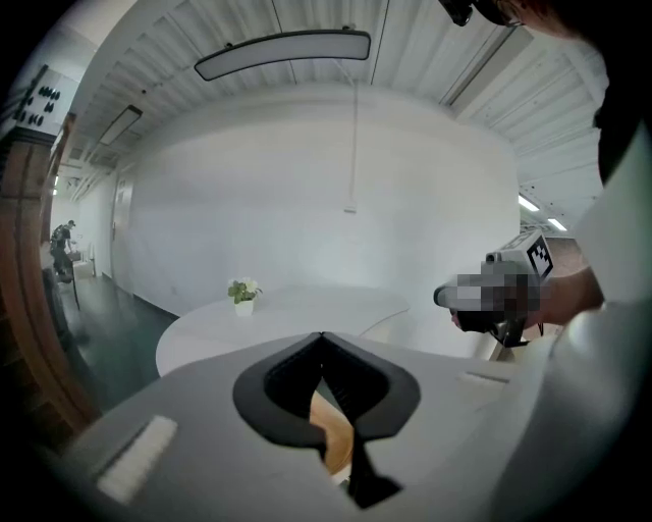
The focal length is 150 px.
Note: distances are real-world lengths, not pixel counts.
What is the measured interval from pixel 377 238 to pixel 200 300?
175.3 cm

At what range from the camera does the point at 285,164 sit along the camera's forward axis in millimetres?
1106

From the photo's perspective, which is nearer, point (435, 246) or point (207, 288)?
point (435, 246)

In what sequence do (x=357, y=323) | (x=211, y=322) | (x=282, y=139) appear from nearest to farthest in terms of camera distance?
(x=211, y=322), (x=357, y=323), (x=282, y=139)

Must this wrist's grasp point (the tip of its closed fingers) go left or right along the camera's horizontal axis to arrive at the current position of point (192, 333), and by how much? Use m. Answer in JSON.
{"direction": "left", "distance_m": 0.419}

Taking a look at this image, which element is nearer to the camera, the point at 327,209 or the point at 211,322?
the point at 211,322

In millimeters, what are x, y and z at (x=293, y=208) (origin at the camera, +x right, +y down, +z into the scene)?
(-226, -383, 1138)

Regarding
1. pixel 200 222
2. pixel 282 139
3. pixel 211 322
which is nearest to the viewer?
pixel 211 322

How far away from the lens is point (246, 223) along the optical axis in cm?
117.3

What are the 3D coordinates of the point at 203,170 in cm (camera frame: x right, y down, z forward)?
(-116.8, -85.4, 115.0)

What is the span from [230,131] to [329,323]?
1826 mm

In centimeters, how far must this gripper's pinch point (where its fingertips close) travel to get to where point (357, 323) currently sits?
52.9

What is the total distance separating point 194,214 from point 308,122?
134.5 centimetres

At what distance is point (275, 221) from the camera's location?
1156mm

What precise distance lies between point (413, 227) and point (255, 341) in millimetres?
1236

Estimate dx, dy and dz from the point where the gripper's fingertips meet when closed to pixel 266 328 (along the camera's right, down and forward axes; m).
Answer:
(-0.203, 0.189, 0.374)

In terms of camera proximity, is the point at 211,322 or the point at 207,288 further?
the point at 207,288

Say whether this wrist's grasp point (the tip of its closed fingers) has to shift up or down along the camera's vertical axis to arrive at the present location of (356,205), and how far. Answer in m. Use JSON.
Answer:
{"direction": "up", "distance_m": 0.451}

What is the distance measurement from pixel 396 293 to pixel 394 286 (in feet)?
0.183

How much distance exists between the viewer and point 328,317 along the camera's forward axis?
615mm

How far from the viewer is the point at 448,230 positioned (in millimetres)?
1069

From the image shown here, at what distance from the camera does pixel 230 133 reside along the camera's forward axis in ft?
3.603

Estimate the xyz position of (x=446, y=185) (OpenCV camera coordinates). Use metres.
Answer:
(1.057, -0.629, 1.035)

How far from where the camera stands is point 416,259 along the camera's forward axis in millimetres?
1111

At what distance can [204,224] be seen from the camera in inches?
47.24

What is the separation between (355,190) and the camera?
43.16 inches

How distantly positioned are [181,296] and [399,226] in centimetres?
223.1
